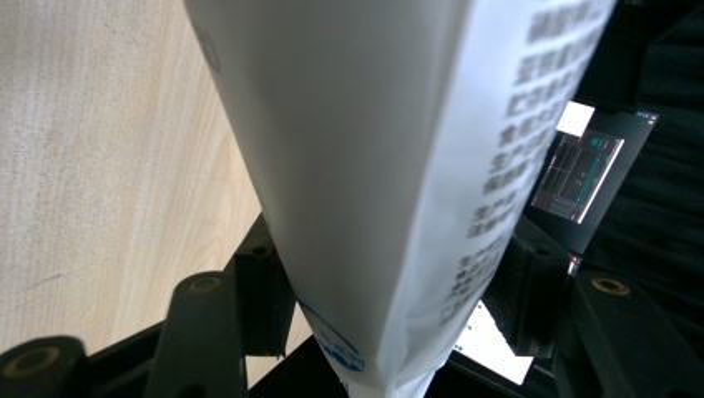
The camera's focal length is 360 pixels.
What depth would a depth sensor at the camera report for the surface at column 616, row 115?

135.4 cm

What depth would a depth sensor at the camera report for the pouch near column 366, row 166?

4.8 cm

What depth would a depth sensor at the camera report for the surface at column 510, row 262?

8.2 cm

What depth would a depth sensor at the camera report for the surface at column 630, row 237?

206.0 cm

